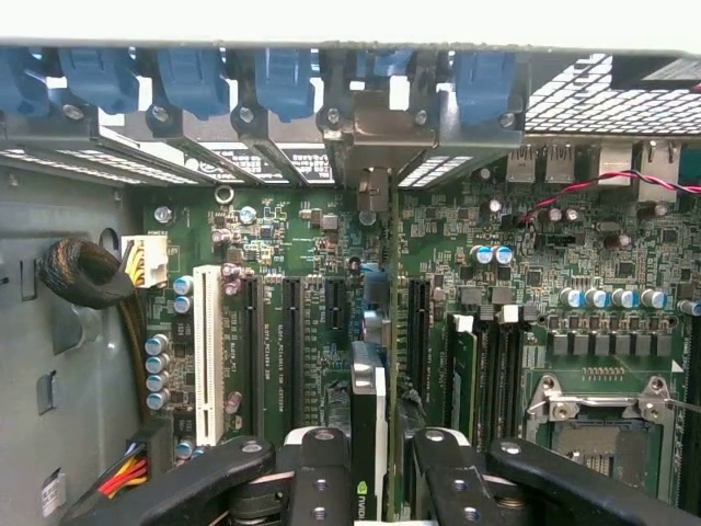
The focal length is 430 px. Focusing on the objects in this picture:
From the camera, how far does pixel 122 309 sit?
20.1cm

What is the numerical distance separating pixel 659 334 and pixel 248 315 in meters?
0.204

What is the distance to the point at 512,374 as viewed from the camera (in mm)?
213

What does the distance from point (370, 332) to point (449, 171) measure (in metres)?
0.063

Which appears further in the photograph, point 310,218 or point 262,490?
point 310,218

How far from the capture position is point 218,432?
211 millimetres

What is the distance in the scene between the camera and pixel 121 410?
0.205 meters

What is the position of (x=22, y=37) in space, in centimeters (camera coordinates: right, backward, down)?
(-4.7, -6.1, -3.3)

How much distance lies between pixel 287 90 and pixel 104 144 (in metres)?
0.054

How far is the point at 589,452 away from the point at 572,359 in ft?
0.160

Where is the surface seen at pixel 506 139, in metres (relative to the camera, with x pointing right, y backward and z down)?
(0.037, -0.102, -0.030)

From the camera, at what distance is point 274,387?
21.7 cm

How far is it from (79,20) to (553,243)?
19.8 cm

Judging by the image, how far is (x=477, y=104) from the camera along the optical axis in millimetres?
92

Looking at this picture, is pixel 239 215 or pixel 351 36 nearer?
pixel 351 36

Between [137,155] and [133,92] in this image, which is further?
[137,155]

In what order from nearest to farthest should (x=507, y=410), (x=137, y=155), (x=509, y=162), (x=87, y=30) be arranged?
(x=87, y=30)
(x=137, y=155)
(x=509, y=162)
(x=507, y=410)

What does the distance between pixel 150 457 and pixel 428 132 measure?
189mm

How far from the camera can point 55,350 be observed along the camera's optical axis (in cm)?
16.1

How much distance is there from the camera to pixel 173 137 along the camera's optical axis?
0.104 meters

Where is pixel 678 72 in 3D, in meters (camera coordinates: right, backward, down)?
(0.058, -0.075, -0.034)

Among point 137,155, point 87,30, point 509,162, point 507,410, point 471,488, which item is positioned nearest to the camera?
point 87,30

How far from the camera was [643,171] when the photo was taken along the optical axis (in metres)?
0.180
